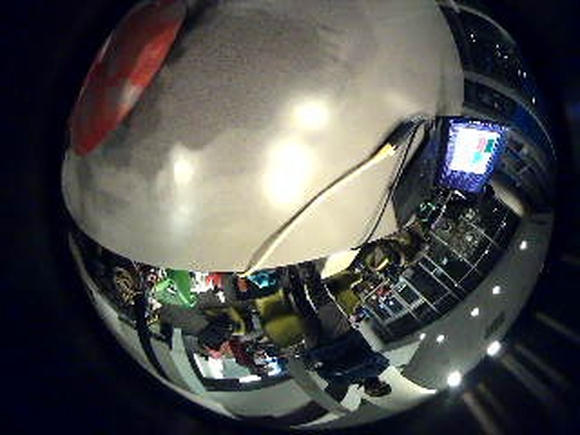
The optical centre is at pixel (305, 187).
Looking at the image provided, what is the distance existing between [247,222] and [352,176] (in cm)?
12.8

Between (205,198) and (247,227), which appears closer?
(205,198)

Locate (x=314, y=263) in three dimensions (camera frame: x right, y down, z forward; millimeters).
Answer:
(59, 660, 991)

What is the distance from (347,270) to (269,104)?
8.974 feet

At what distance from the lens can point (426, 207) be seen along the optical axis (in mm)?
474

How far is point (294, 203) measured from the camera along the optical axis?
14.4cm

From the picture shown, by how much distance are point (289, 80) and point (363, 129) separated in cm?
9.7

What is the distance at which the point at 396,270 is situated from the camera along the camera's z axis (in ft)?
12.151

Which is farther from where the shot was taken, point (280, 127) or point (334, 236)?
point (334, 236)

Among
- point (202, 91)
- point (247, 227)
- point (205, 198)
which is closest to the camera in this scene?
point (202, 91)

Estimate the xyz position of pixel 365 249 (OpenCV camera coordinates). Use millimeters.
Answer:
(1022, 1186, 2126)

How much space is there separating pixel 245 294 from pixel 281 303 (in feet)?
3.485

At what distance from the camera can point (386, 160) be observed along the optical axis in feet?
0.642

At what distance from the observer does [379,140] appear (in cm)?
16.5

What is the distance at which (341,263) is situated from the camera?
1292 mm

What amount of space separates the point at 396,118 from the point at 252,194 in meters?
0.210

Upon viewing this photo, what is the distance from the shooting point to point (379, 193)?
230mm

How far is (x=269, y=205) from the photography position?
12.9 centimetres

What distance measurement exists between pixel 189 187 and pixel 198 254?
0.085m

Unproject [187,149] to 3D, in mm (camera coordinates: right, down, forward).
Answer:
(-84, -23, 74)

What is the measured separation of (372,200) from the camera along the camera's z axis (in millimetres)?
228

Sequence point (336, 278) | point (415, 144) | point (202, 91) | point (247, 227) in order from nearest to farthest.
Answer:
point (202, 91), point (247, 227), point (415, 144), point (336, 278)

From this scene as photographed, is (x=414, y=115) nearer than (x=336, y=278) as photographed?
Yes
